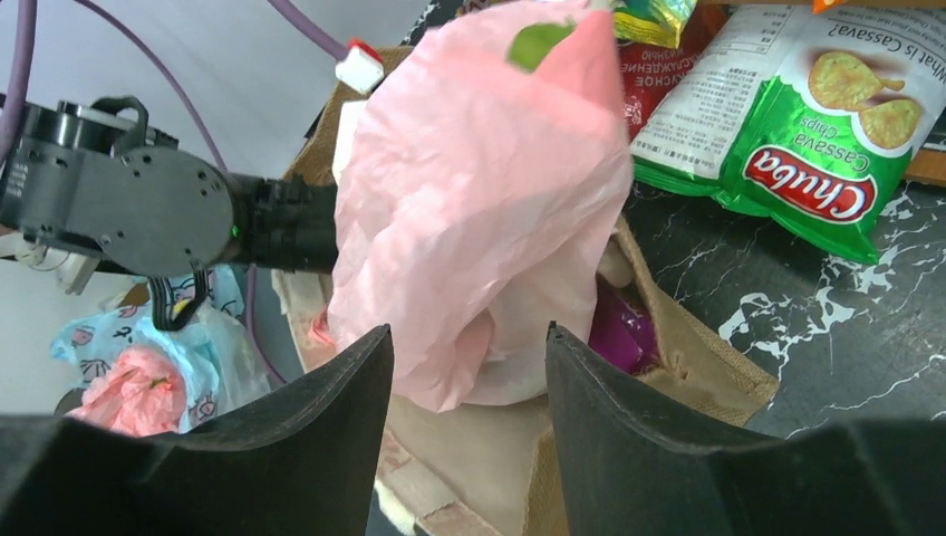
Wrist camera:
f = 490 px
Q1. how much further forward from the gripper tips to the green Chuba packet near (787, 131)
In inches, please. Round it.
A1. 7 inches.

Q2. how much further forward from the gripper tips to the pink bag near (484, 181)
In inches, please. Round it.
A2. 2 inches.

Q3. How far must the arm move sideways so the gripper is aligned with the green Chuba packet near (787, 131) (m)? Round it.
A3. Right by 0.20 meters.

